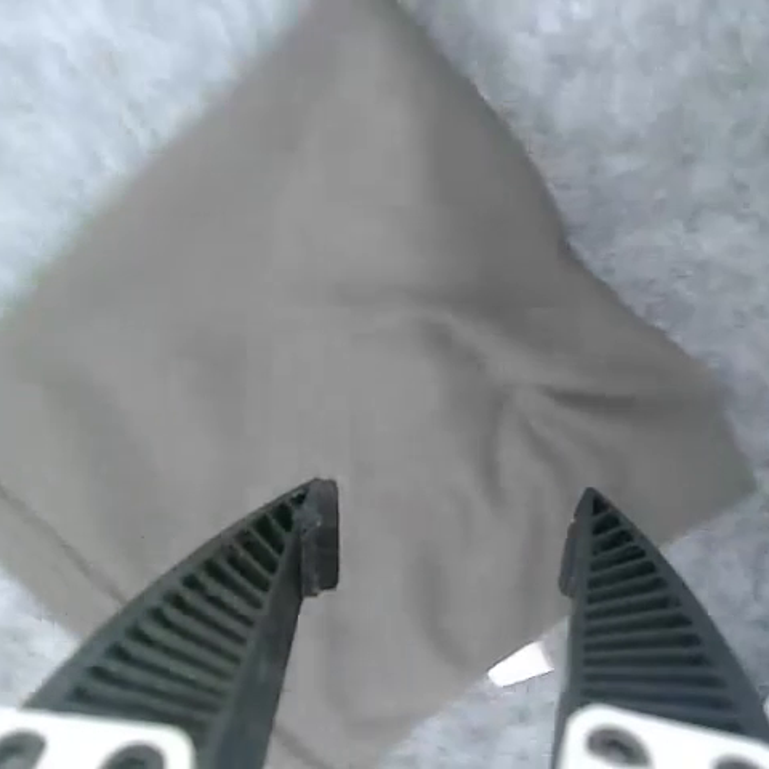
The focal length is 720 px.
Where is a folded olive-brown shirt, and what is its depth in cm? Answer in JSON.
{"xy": [329, 321], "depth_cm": 20.8}
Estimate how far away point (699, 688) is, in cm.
8.2
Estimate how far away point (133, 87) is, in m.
0.20
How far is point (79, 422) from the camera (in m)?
0.22
